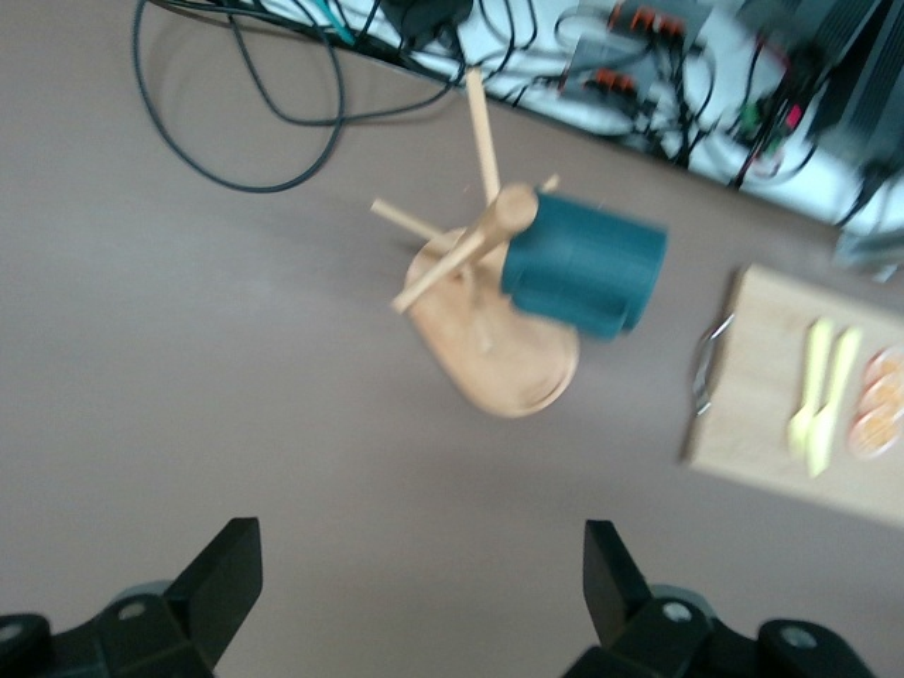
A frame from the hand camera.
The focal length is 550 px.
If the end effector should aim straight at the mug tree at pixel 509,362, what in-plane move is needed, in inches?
2.6 inches to the right, then 0.2 inches up
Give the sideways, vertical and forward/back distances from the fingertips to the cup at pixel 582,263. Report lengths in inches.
3.6 inches to the right, then 3.9 inches up, then 7.8 inches forward
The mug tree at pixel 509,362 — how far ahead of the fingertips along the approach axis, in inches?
approximately 17.1 inches
